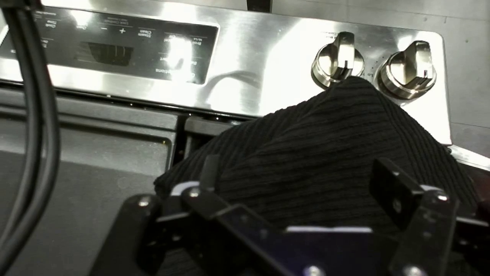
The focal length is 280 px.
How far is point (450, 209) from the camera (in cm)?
10.5
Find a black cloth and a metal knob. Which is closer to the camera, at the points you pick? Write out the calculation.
Black cloth: at (298, 153), depth ~ 21.8 cm
Metal knob: at (407, 73), depth ~ 27.7 cm
Compare the depths: 21.8 < 27.7
Closer: black cloth
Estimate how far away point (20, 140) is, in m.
0.293
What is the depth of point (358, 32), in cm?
32.0
